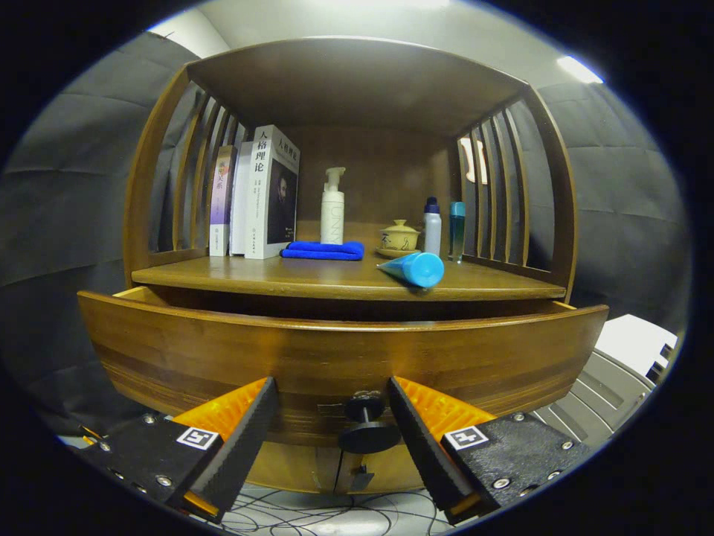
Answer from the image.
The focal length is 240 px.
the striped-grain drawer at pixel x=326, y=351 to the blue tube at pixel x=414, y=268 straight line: 112 mm.
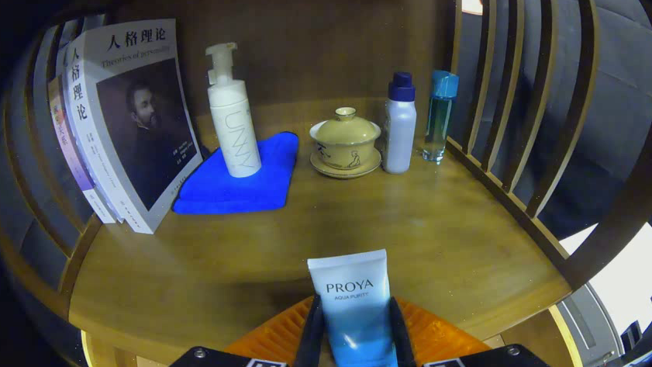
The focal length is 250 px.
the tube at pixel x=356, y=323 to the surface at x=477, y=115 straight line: 296 mm.
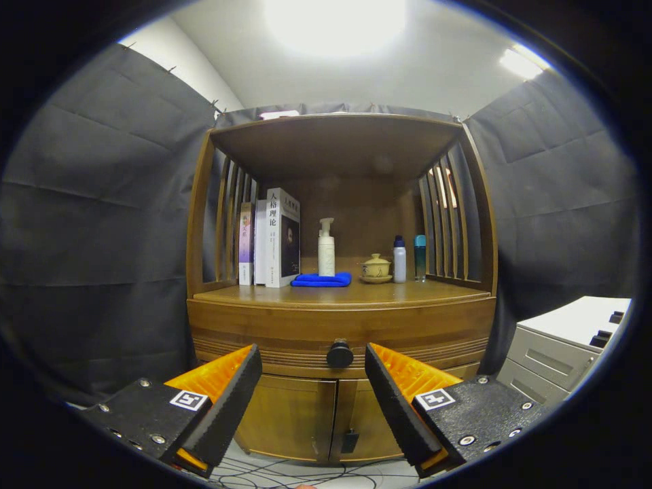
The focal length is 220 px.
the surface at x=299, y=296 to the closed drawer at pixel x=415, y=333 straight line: 208 mm.
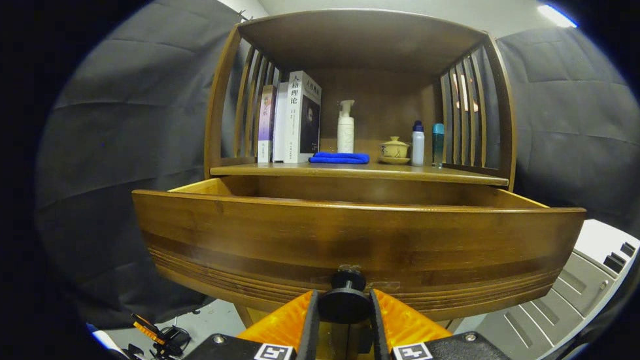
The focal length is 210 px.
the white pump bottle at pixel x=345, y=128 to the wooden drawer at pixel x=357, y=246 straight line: 484 mm.
